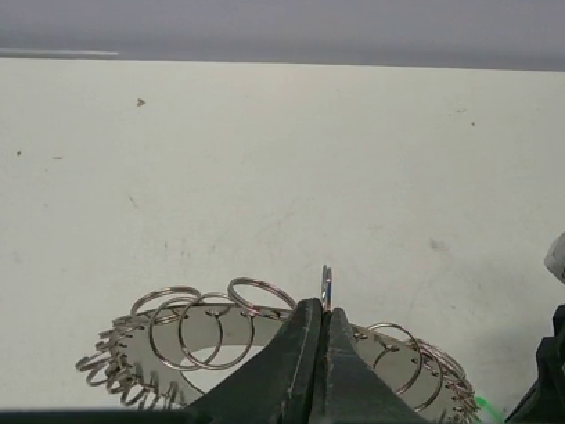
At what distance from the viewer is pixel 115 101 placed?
1.963 feet

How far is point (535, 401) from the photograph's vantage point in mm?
359

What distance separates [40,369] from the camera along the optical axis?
434mm

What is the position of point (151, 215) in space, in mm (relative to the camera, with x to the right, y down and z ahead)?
(-121, 4, 523)

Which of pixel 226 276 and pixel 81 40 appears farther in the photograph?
pixel 81 40

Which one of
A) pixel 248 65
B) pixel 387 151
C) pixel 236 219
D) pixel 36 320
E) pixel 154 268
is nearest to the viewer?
pixel 36 320

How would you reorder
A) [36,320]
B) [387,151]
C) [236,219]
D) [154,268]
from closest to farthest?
1. [36,320]
2. [154,268]
3. [236,219]
4. [387,151]

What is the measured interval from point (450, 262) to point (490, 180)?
0.125 metres

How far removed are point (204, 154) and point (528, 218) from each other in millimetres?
349

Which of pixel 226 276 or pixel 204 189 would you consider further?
pixel 204 189

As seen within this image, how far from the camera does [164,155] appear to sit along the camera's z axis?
22.19 inches

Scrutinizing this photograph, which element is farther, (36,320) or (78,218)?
(78,218)

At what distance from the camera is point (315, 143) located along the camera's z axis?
1.943 feet

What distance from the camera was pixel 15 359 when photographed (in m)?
0.437

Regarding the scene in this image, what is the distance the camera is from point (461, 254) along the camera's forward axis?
53.0cm

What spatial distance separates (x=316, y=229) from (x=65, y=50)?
0.338 metres

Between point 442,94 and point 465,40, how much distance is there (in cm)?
7.6

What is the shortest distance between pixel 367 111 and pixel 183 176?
0.734 feet

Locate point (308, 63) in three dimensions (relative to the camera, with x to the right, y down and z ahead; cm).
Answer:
(3.2, -17.8, 66.9)

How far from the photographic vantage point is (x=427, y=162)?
1.947ft

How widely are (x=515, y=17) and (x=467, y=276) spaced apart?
0.338 m

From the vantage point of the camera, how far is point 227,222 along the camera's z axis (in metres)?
0.525

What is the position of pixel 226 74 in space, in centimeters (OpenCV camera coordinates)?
(-6.2, -15.5, 63.8)
